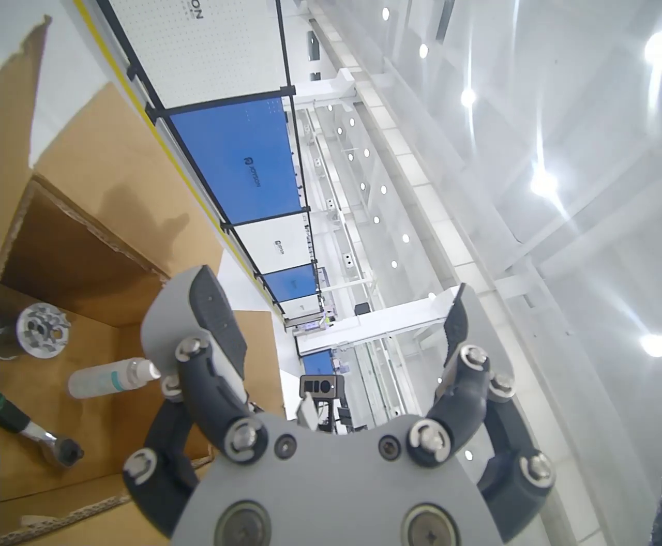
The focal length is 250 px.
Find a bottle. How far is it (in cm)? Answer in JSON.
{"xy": [107, 378], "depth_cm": 28.9}
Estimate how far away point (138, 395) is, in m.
0.355
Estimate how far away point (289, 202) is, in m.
3.029
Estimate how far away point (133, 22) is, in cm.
139.3
